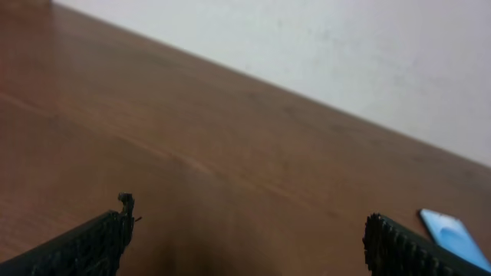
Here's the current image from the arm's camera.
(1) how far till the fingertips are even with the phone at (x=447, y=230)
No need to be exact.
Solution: About 20 cm, forward only.
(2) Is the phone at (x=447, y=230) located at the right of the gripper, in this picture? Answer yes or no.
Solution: yes
